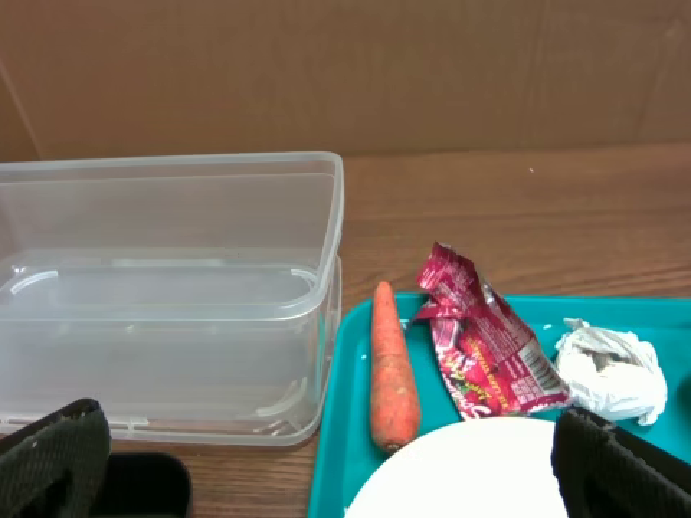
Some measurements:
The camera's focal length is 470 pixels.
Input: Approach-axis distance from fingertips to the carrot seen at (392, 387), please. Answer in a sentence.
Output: The remaining forward travel before the fingers are even with the carrot seen at (392, 387) is 13.4 cm.
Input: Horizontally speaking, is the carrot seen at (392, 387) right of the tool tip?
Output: yes
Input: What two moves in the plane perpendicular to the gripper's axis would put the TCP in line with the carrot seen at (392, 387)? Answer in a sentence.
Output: To line the gripper up with the carrot seen at (392, 387) in its own frame, it should move 3.4 cm right and 10.8 cm down.
